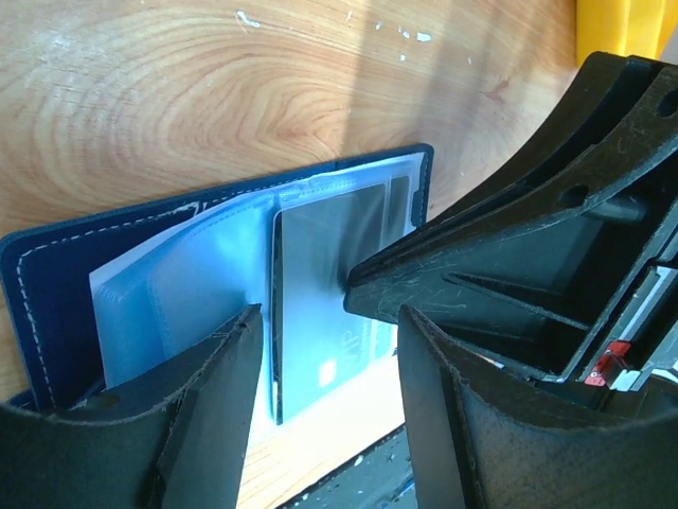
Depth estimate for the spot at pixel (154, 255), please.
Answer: 11.5cm
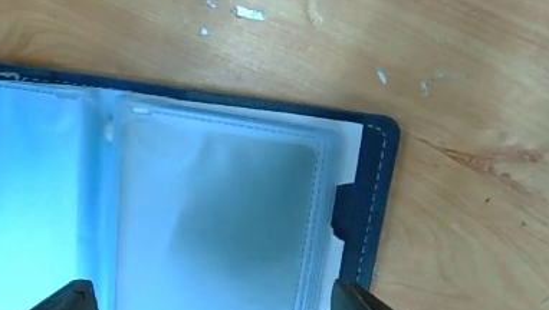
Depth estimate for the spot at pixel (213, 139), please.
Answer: 16.8cm
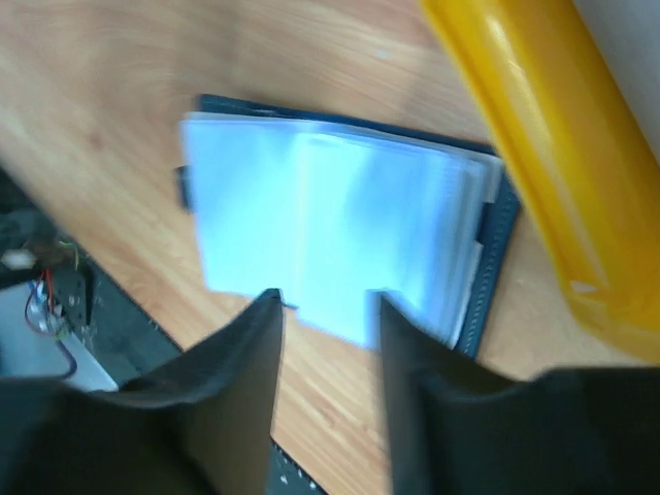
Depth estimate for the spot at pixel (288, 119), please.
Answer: 19.7cm
